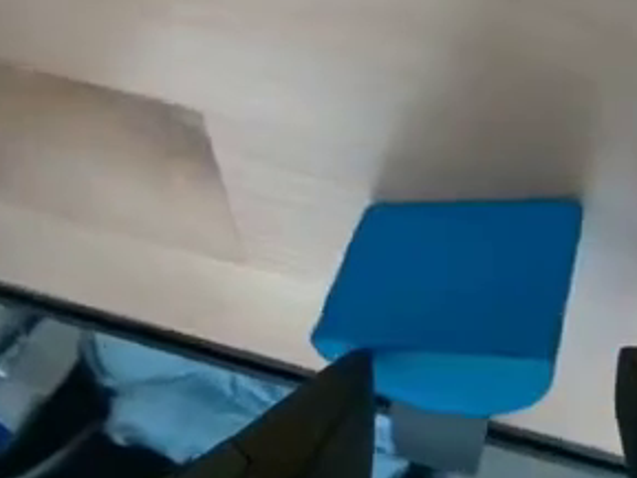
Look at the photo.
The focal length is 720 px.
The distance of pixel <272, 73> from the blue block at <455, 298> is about 1.7 in.
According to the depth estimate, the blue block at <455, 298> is 4.1 in from the camera.
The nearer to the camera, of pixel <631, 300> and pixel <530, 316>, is pixel <530, 316>.
